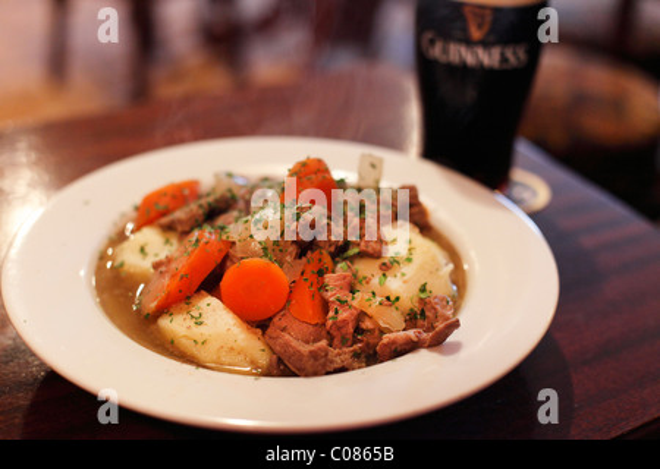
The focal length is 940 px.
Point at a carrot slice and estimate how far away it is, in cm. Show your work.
Location: (184, 270)
Opposite edges: (141, 309), (219, 235)
Size in the image = sqrt((219 - 141)^2 + (309 - 235)^2) = 108 px
Actual size ≈ 5.3 cm
Depth = focal length * actual size / size in the image = 940 * 5.3 / 108 = 46.1 cm
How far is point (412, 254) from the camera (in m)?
0.487
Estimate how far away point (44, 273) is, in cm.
45.3
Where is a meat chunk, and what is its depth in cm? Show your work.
Location: (310, 348)
Opposite edges: (266, 330), (361, 367)
Size in the image = sqrt((361 - 266)^2 + (367 - 330)^2) = 102 px
Actual size ≈ 4.7 cm
Depth = focal length * actual size / size in the image = 940 * 4.7 / 102 = 43.3 cm
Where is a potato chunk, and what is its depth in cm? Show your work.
Location: (214, 334)
Opposite edges: (165, 312), (269, 361)
Size in the image = sqrt((269 - 165)^2 + (361 - 312)^2) = 115 px
Actual size ≈ 5.4 cm
Depth = focal length * actual size / size in the image = 940 * 5.4 / 115 = 44.1 cm
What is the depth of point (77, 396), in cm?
42.4
